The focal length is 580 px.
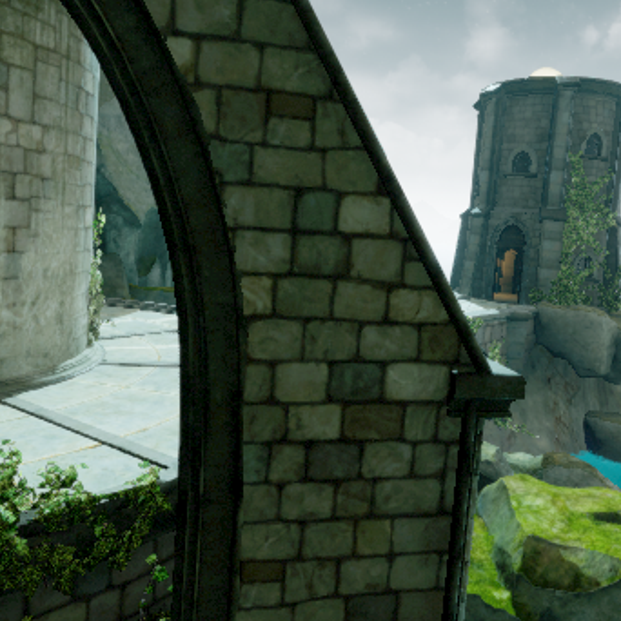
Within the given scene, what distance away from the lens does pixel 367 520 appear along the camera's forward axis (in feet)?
14.4

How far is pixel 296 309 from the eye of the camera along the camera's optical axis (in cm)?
406

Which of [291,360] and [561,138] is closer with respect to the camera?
[291,360]

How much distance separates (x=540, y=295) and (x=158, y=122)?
23.1 meters

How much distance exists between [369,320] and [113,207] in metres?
15.6

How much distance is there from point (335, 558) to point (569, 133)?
24.1 meters

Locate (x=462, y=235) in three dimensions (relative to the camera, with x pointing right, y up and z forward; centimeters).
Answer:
(793, 396, 2953)

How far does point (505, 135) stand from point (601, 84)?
4.33 meters

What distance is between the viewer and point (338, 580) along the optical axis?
14.6 ft

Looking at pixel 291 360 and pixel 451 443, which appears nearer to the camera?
pixel 291 360

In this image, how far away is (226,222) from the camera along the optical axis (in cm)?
389

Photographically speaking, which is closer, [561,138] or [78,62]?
[78,62]

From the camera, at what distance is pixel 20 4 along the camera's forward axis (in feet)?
27.1

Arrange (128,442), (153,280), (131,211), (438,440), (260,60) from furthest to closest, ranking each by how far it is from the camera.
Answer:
(153,280), (131,211), (128,442), (438,440), (260,60)

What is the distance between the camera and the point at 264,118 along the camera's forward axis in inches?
150

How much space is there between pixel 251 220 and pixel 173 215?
21.0 inches

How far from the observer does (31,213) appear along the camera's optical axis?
8941 millimetres

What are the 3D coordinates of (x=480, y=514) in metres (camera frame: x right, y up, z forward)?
(3.45, -4.07, 11.74)

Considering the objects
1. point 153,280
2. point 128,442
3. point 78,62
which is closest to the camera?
point 128,442

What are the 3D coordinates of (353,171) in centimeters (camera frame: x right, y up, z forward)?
(31, 97, 397)

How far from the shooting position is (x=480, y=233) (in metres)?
26.0

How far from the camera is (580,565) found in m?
9.50

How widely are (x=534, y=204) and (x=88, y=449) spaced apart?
22587 mm
